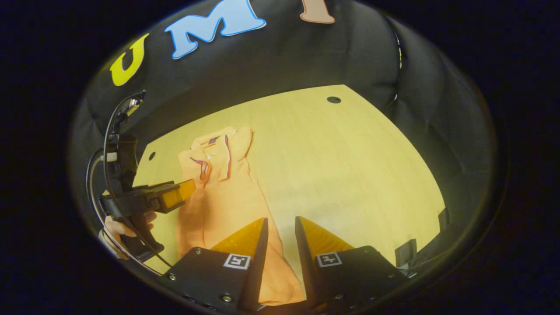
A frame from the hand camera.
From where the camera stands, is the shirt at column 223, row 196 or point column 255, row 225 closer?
Point column 255, row 225, I think.
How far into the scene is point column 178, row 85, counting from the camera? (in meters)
Roughly 0.38m from the viewpoint.
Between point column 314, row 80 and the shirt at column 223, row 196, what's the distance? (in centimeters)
I get 63cm.
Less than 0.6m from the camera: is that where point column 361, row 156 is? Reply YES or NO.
YES
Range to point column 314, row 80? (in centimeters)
Roughly 53cm from the viewpoint.
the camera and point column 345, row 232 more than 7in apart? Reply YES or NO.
YES
